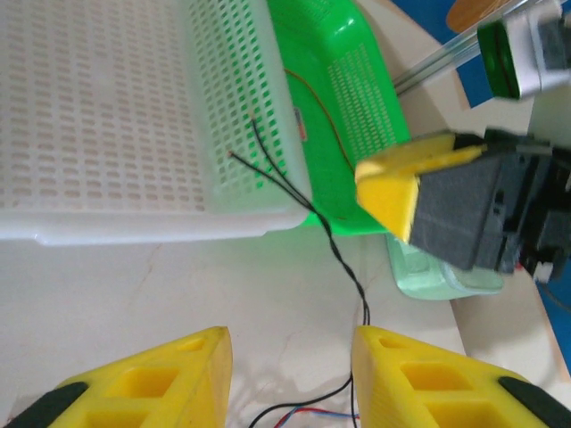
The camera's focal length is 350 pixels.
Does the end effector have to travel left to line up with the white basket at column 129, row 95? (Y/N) Y
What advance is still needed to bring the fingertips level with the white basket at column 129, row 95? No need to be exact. 28 centimetres
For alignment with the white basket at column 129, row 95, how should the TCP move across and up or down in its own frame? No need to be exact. 15 centimetres left, 3 centimetres up
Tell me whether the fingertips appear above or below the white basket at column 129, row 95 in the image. below
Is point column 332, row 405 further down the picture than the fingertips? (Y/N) Y
